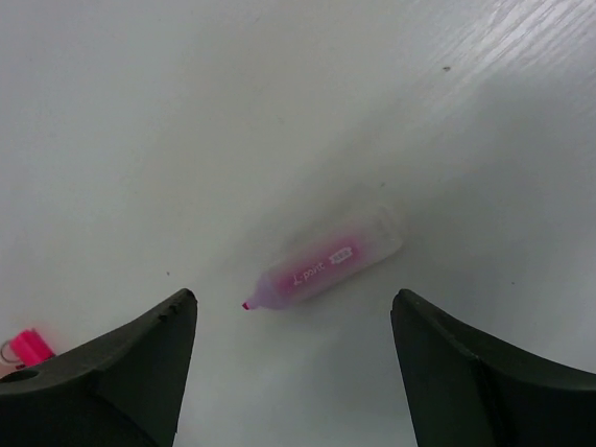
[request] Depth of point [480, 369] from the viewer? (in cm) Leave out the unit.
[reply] 8
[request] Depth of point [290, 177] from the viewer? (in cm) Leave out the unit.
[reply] 21
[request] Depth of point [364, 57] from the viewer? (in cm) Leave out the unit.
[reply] 18
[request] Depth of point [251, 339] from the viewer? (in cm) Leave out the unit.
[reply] 25
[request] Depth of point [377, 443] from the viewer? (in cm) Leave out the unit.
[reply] 23
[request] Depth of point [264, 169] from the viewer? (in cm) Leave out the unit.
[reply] 21
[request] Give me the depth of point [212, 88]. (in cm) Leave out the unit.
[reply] 21
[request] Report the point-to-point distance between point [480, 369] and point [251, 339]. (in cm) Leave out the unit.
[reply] 19
